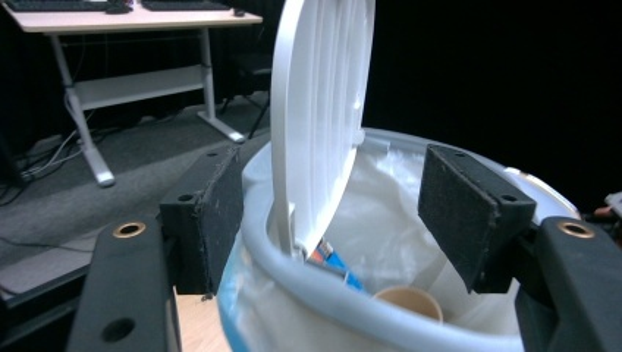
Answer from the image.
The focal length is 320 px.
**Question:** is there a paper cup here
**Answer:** Yes.

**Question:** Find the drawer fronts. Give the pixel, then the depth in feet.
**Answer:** Can't see any drawer fronts.

